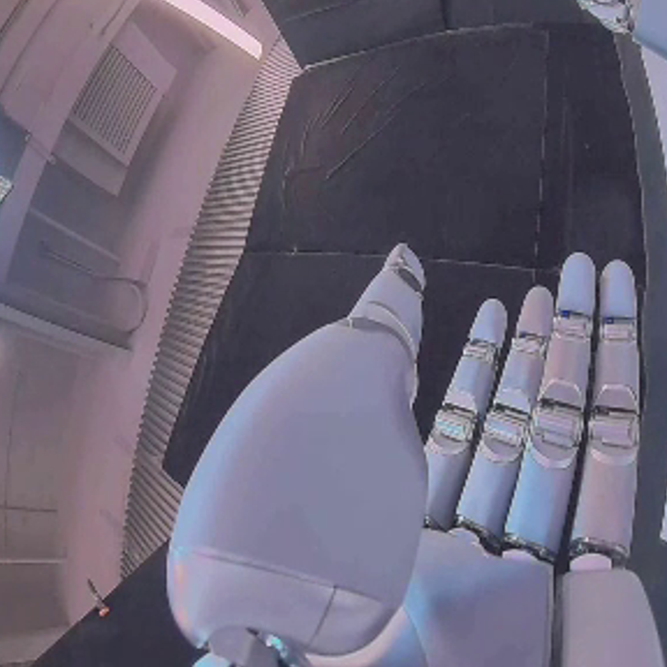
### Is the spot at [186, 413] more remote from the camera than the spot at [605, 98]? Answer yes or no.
yes

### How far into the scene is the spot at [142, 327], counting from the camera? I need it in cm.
172.6 centimetres

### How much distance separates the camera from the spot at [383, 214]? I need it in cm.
86.7 centimetres

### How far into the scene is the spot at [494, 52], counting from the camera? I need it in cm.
79.3 centimetres

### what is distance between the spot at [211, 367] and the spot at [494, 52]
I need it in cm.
133.5 centimetres

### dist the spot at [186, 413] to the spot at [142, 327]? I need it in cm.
85.0 centimetres

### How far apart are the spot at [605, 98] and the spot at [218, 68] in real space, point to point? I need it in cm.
225.6 centimetres

